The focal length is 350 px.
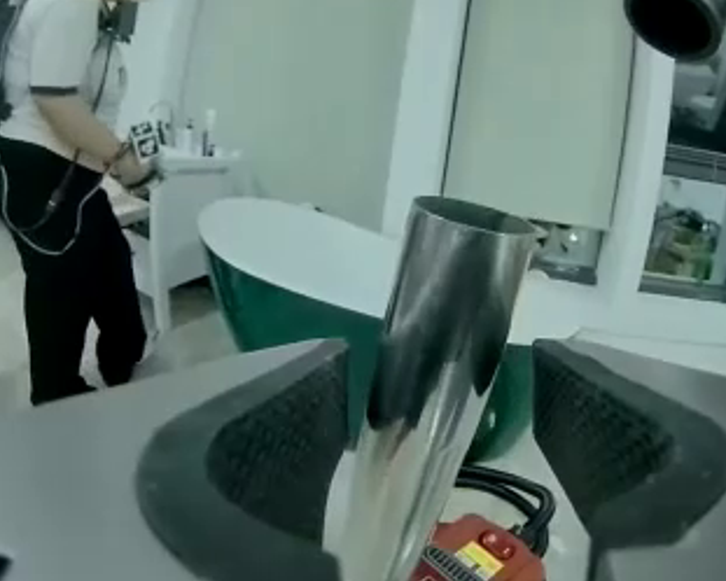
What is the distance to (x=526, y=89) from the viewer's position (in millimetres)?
1214

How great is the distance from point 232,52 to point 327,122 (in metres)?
0.807

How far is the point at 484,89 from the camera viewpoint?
1291mm

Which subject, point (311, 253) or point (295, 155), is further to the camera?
point (295, 155)

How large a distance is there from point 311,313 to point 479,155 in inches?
40.19

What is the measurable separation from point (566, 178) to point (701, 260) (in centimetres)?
82.5

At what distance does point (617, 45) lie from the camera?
972 mm

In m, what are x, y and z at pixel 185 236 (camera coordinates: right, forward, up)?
(-0.820, 1.609, 0.207)

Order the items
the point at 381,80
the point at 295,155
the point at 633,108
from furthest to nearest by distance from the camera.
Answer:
the point at 295,155
the point at 381,80
the point at 633,108

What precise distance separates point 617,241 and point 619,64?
2.562 ft

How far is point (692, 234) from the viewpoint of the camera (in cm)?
119.8

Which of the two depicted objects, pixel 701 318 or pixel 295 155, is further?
pixel 295 155

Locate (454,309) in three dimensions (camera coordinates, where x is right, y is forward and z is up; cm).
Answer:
(1.9, 7.7, -0.5)

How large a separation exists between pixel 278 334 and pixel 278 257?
0.392 m

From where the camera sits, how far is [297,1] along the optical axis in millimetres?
1478

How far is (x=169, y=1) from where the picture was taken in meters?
1.657

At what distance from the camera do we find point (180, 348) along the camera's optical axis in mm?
1558

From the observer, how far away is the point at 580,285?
4.753 ft

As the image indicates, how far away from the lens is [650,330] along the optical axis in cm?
119.7

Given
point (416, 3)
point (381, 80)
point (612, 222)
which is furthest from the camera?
point (381, 80)

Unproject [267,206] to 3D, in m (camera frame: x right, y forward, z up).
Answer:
(-0.386, 1.391, 0.316)

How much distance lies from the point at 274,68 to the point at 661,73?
73.89 inches

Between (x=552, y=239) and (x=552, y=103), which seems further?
(x=552, y=239)
